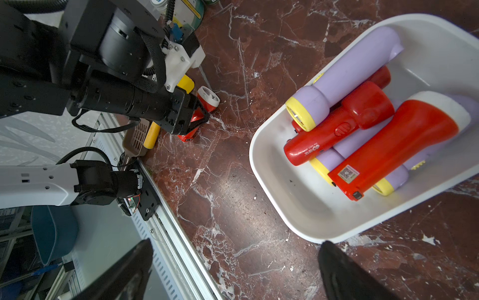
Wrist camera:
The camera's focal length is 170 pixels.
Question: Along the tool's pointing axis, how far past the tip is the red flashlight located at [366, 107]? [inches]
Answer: About 4.8 in, forward only.

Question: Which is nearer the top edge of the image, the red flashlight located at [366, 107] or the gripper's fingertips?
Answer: The red flashlight located at [366, 107] is nearer the top of the image than the gripper's fingertips.

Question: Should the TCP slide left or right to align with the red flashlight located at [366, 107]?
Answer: Right.

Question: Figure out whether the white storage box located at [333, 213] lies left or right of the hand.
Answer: Right, that's it.

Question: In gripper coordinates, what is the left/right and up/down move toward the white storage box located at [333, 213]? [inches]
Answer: Go 5.7 in to the right and 3.9 in down.

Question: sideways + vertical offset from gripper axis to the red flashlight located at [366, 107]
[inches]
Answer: The alignment correction needed for the red flashlight located at [366, 107] in the tool frame is 5.6 in to the right and 1.8 in up.

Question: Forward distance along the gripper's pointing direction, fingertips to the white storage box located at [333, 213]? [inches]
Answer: Close to 4.8 in.

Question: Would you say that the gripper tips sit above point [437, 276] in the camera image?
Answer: Yes.

